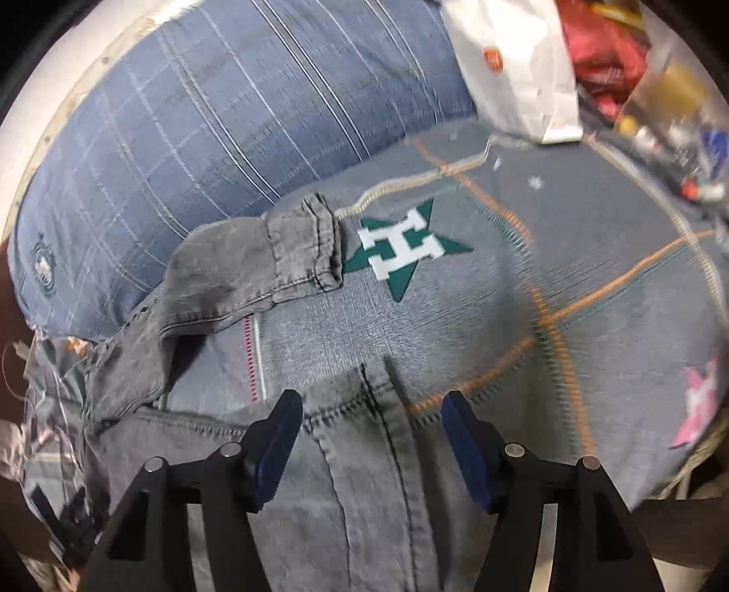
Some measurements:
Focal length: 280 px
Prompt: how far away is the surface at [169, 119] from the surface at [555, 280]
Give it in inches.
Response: Around 21.0 inches, point to point.

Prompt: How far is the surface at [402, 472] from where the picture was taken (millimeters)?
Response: About 133 millimeters from the camera.

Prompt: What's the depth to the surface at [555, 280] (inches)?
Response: Approximately 6.0 inches.

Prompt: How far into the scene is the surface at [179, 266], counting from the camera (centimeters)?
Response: About 24.2 centimeters from the camera.

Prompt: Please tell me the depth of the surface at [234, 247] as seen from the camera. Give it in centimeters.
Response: Somewhere near 26.6 centimeters.

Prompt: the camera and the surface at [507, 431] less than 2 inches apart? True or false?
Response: false

